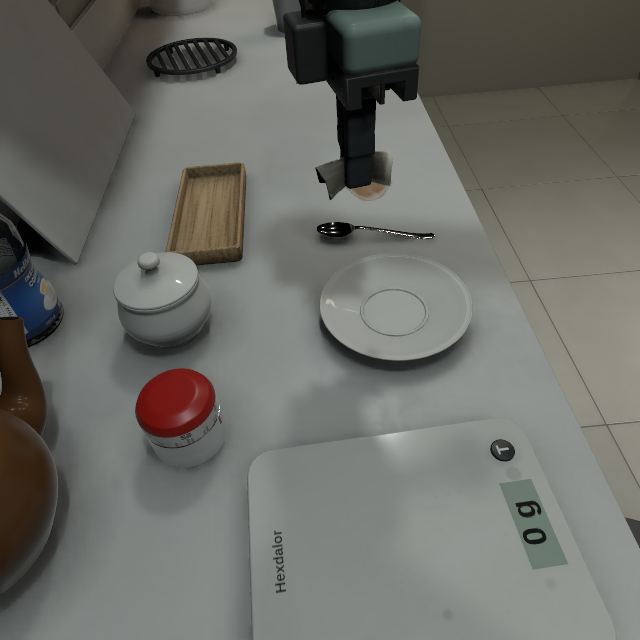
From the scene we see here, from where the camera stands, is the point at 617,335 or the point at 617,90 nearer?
the point at 617,335

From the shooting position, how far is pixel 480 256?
577mm

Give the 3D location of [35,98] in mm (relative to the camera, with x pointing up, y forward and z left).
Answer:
(278, 644, 357)

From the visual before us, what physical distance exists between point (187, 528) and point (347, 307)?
25.0 cm

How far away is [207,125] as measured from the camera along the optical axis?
83.9cm

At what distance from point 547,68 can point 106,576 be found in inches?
129.15

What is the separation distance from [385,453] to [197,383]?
156 mm

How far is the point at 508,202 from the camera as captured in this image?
2186 mm

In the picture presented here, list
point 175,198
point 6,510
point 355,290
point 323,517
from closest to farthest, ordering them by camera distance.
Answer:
point 6,510 < point 323,517 < point 355,290 < point 175,198

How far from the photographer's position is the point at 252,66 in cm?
100.1

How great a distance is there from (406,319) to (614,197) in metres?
2.086

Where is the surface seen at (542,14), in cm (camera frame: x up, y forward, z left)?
(158.2, 266.0, -115.3)

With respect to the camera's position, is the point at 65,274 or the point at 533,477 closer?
the point at 533,477

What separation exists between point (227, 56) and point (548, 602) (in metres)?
1.018

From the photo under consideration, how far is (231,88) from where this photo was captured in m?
0.935

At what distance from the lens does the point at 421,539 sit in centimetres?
35.1

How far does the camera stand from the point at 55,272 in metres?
0.601

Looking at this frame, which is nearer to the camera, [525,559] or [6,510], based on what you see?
[6,510]

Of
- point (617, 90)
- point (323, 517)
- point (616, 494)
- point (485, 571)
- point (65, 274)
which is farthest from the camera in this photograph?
point (617, 90)

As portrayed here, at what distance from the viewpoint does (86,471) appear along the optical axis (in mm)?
422

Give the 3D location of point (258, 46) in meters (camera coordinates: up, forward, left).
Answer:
(0.573, 1.075, 0.129)

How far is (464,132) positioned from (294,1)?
5.813 feet

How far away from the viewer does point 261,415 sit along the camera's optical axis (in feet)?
1.473
